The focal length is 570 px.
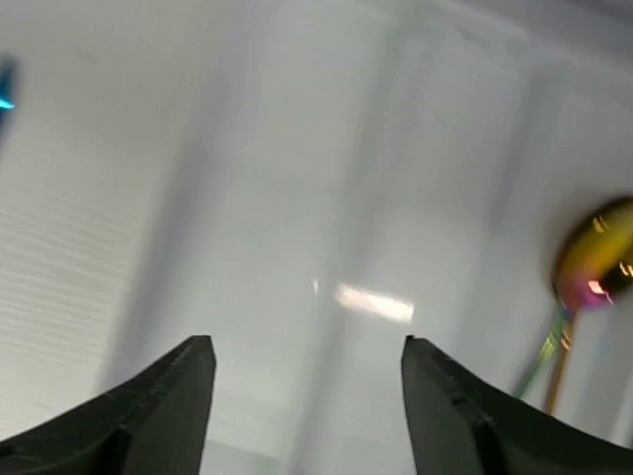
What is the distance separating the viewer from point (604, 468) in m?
0.061

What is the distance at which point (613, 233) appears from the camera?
0.285m

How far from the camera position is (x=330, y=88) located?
11.60 inches

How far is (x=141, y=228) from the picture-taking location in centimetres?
28.8

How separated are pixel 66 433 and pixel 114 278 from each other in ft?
0.715

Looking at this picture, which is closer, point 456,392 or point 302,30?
point 456,392

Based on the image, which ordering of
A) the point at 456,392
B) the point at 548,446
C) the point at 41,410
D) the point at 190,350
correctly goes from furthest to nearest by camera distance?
1. the point at 41,410
2. the point at 190,350
3. the point at 456,392
4. the point at 548,446

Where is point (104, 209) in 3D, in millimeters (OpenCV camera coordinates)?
(-108, -14, 286)

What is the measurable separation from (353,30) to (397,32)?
0.023 meters

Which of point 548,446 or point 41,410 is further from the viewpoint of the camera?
point 41,410

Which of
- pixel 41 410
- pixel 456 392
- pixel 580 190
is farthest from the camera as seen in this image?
pixel 580 190

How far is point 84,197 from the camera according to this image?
285 mm

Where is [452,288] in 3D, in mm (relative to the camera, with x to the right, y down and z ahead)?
(73, 28, 305)

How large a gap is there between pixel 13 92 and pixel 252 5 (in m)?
0.126

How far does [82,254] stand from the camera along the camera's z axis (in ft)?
0.936

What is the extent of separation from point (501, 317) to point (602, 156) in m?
0.103

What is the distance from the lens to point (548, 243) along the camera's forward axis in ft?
1.016

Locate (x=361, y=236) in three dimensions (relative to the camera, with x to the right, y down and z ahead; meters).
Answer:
(0.024, 0.000, 0.299)

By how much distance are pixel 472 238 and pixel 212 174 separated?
0.141 metres

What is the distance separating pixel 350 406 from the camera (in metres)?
0.301

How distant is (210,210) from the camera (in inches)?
11.43

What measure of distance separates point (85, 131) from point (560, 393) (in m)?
0.289
